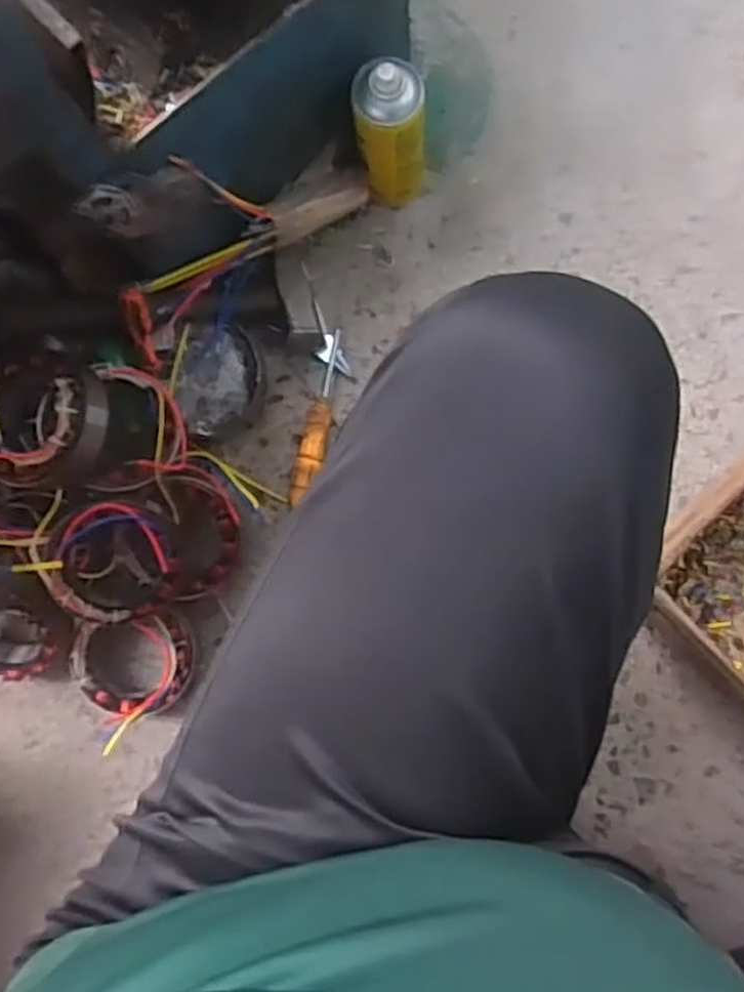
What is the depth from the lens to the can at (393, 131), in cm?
76.8
